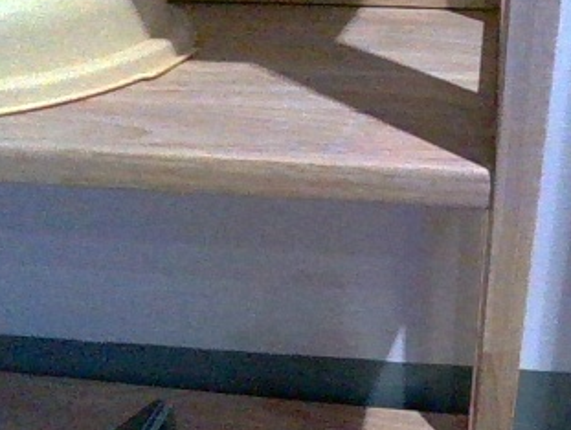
The surface at 551,425 or the wooden shelf post located at 503,252, which one's closer? Answer in a sentence.
Pretty sure it's the wooden shelf post located at 503,252.
Which one is more distant from the lens: the surface at 298,157 or the surface at 127,2? Tell me briefly.
The surface at 127,2, I'd say.
Please report the distance between the lens and the surface at 357,85. Round it. Tell me briefly.
Maybe 37 cm.
Next: the shelf board located at 292,105 or the surface at 353,151, which is closer to the camera? Tell me briefly.
Should be the surface at 353,151.
how far between the surface at 298,157 and the wooden shelf post located at 503,252
Round it. Tell me briefly.
Roughly 9 cm.
Order the surface at 362,15 and the surface at 52,131 by distance to the camera: which is closest? Tell me briefly.
The surface at 52,131.
Using depth, how far is the shelf board located at 292,105 from the surface at 127,2? Round it. Tell me briefly.
~10 cm
